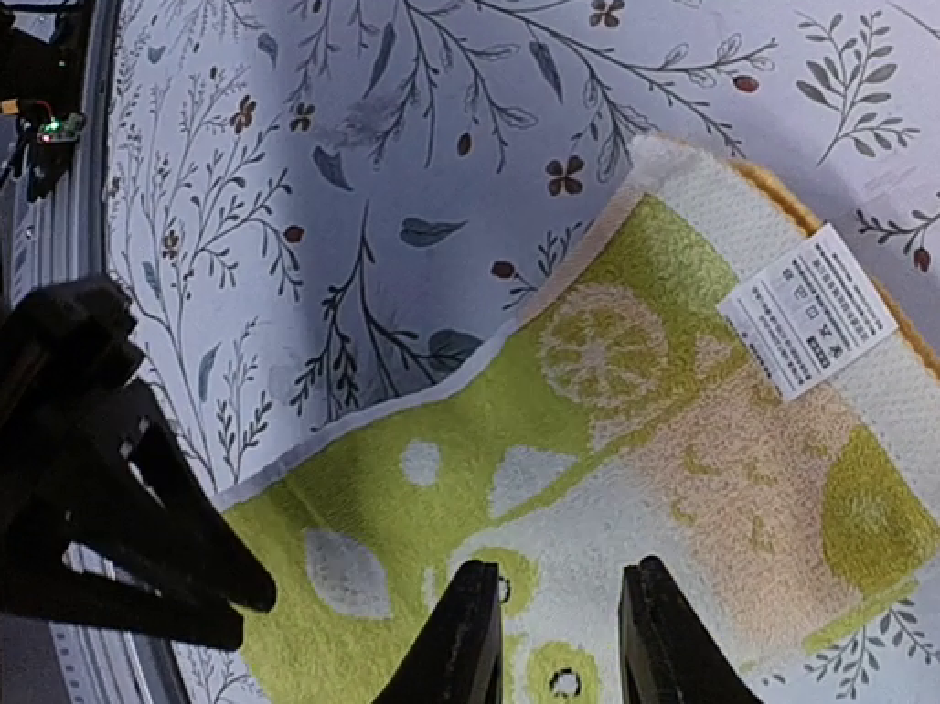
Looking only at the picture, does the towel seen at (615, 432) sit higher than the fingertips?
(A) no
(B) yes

B

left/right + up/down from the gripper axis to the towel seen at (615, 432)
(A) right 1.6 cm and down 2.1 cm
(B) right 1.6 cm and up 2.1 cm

A

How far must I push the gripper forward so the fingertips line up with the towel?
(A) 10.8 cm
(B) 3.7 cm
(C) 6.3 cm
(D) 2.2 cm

C

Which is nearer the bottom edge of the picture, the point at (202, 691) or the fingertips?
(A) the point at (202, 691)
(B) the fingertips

A

